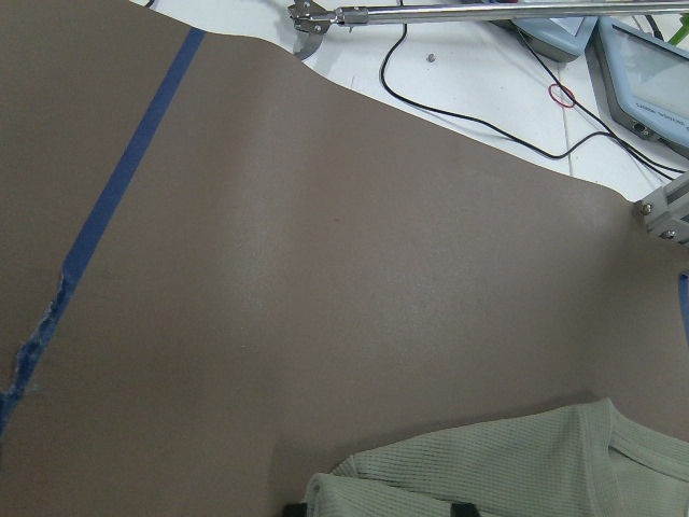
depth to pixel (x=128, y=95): 29.4 cm
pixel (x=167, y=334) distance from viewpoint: 23.6 cm
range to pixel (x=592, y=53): 73.8 cm
